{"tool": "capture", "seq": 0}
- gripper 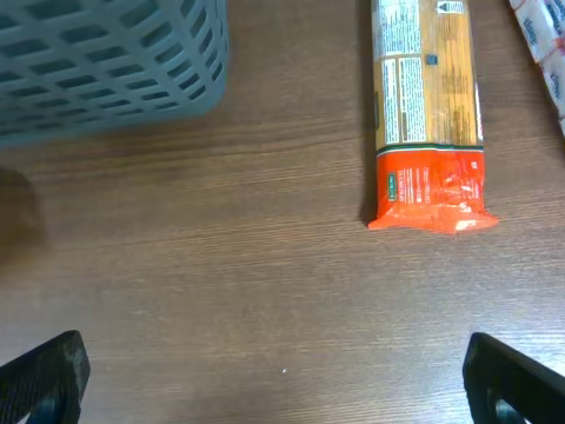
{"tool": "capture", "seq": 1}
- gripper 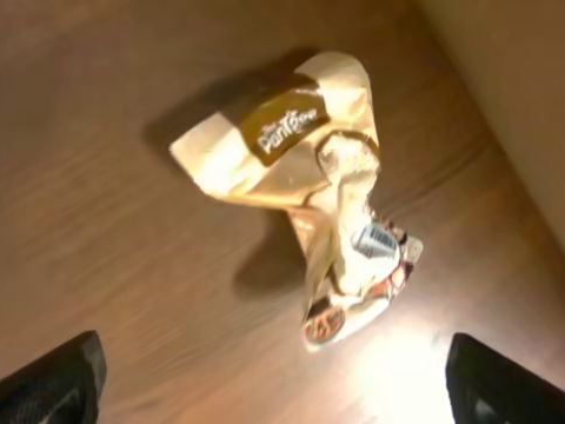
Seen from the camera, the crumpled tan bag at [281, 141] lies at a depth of 0.29 m.
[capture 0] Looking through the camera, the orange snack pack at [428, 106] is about 0.32 m away.
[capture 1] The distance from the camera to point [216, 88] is 0.31 m.
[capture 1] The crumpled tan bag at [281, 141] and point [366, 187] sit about 0.08 m from each other.
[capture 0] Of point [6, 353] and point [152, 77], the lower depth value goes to point [152, 77].
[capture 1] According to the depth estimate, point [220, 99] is 0.31 m from the camera.
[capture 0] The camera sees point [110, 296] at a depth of 0.36 m.
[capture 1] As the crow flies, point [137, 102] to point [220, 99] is 0.07 m.
